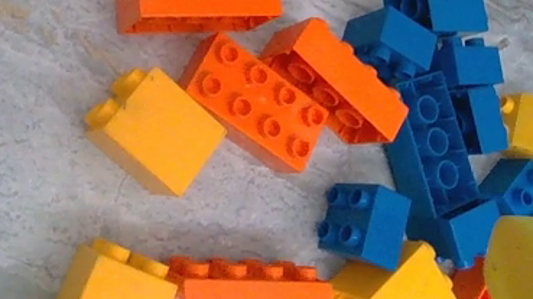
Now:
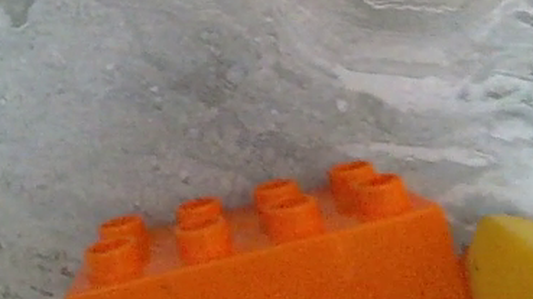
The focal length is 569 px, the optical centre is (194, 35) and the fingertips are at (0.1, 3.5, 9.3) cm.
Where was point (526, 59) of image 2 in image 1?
out of view
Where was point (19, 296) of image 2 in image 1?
[74, 9]
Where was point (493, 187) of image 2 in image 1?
[288, 10]
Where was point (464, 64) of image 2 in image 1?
out of view
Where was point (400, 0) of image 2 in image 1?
out of view
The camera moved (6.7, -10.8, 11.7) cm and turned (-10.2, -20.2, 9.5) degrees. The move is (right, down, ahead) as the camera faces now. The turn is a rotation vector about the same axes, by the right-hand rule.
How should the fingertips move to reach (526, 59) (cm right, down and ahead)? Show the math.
Match in image 1: out of view, so can't triangulate
Depth by eye ~ 12.6 cm
Right of the camera = (x - centre x) * depth / focal length = (526 - 194) * 12.6 / 569 = 7.4 cm
Down from the camera = (y - centre y) * depth / focal length = (59 - 35) * 12.6 / 569 = 0.5 cm
Offset = (right, down, depth) - fingertips = (7.4, 0.5, 12.6) - (0.1, 3.5, 9.3) = (7.3, -3.0, 3.3) cm
Is that point where the fingertips would close? no
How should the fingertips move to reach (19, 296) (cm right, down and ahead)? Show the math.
Match in image 1: (74, 9)
Lens distortion: small
With the camera's turn undone = (74, 9) rotated by (10.2, 20.2, -9.5) degrees = (265, -90)
Parallax in y = -90 - 296 = -386 px
Pixels from centre = -90 - 35 = -125 px
Depth = (focal length * move down - pixels from centre * move ahead) / parallax = (569 * (-10.8) - (-125) * 11.7) / (-386) = (-6145.2 - (-1462.5)) / (-386) = -4682.7 / (-386) = 12.1 cm
Right of the camera = (x - centre x) * depth / focal length = (19 - 194) * 12.1 / 569 = -3.7 cm
Down from the camera = (y - centre y) * depth / focal length = (296 - 35) * 12.1 / 569 = 5.6 cm
Offset = (right, down, depth) - fingertips = (-3.7, 5.6, 12.1) - (0.1, 3.5, 9.3) = (-3.8, 2.1, 2.8) cm
Is that point where the fingertips would close? no
